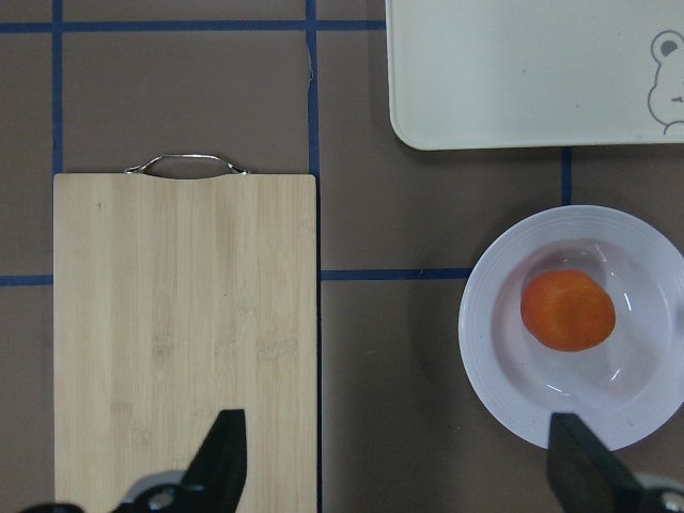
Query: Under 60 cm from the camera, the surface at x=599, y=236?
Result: yep
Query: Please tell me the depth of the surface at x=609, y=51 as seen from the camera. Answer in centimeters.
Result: 45.4 cm
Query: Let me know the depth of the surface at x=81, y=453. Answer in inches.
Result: 18.1 in
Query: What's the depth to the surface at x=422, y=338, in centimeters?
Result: 47.2 cm
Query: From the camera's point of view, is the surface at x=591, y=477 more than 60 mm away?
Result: yep
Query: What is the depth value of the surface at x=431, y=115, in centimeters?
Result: 45.8 cm
